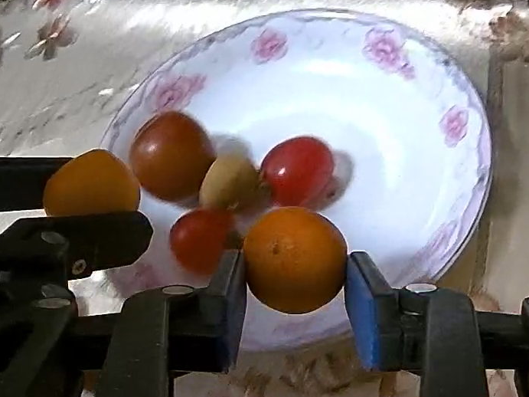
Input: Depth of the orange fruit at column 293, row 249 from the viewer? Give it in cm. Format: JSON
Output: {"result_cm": 13.3}
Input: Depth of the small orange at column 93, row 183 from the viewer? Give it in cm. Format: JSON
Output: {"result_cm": 18.1}
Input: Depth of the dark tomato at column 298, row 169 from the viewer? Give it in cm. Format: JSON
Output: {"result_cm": 23.7}
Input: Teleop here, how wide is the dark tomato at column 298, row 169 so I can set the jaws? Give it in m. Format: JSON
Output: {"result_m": 0.031}
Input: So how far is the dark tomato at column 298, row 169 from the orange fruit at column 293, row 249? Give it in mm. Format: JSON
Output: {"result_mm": 105}
